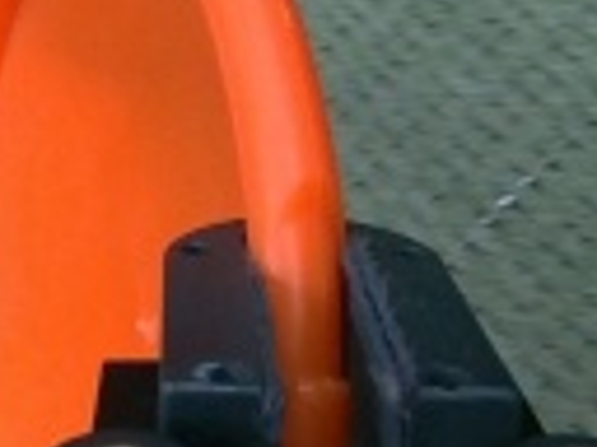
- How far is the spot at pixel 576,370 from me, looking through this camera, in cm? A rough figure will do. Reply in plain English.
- Around 34 cm.
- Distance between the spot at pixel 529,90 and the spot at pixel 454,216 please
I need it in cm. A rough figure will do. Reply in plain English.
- Just about 6 cm.
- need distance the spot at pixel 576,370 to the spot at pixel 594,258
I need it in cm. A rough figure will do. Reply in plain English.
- About 4 cm.
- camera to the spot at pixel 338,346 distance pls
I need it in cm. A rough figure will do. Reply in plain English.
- About 9 cm.
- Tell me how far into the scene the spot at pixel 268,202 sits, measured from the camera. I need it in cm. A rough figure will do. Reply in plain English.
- 9 cm from the camera.
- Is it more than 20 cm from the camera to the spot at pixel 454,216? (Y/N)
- Y
